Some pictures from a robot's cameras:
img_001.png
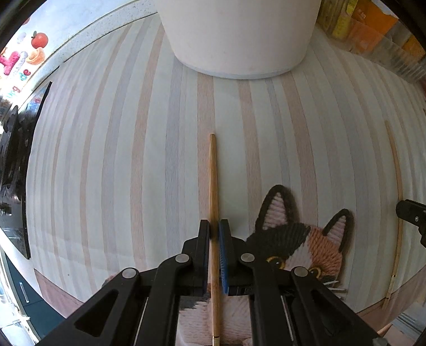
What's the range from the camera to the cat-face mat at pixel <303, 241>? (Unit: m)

0.106

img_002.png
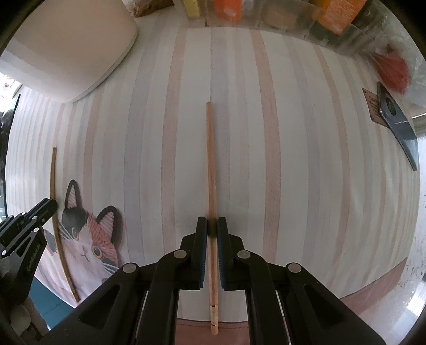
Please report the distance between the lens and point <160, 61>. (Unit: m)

0.133

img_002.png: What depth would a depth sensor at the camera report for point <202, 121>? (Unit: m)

0.131

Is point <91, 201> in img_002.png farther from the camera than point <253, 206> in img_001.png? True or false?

true

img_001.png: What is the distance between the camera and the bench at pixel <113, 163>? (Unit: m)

0.132

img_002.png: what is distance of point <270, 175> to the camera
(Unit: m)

0.129

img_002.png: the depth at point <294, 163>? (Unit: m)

0.127

